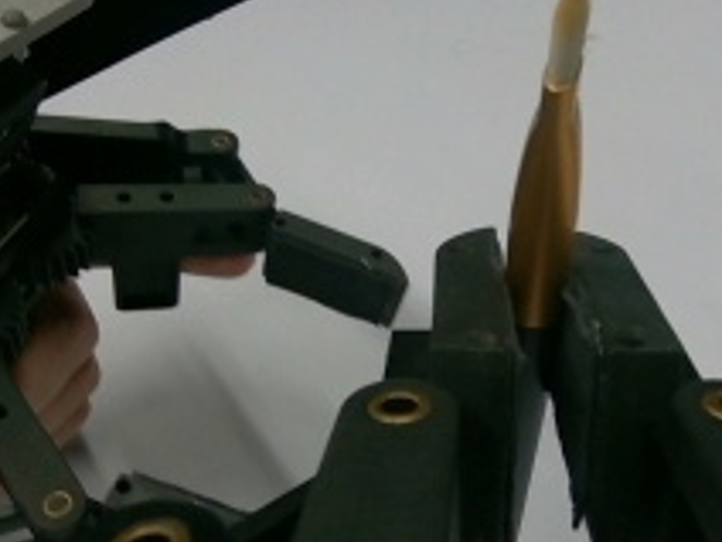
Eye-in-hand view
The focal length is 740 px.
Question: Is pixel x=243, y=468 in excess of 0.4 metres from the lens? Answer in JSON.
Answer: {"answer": false}

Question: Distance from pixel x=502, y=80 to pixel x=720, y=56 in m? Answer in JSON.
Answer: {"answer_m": 0.107}

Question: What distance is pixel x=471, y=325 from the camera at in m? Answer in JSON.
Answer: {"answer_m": 0.079}

